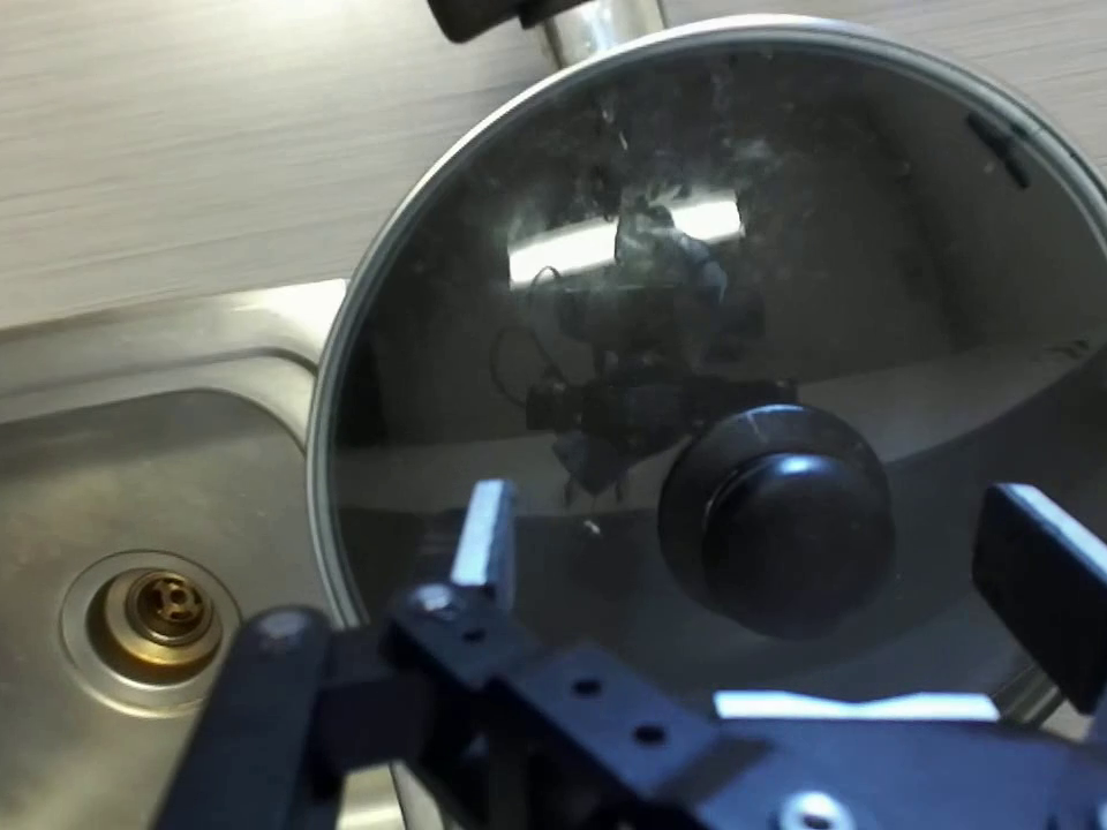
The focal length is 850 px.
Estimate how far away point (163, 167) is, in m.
0.310
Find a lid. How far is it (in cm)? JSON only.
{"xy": [762, 220], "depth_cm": 21.8}
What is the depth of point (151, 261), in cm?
31.8
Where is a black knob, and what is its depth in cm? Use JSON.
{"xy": [773, 508], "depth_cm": 19.1}
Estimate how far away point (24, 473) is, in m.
0.520
